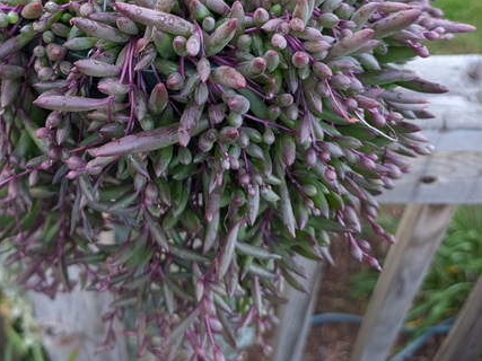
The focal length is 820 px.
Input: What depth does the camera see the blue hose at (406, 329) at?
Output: 1072 millimeters
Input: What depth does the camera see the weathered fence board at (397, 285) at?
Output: 844 millimeters
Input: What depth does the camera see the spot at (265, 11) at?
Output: 552 millimeters
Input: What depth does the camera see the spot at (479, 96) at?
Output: 724 millimeters
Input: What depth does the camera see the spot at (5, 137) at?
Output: 597 millimeters
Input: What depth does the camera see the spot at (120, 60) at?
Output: 560 millimeters
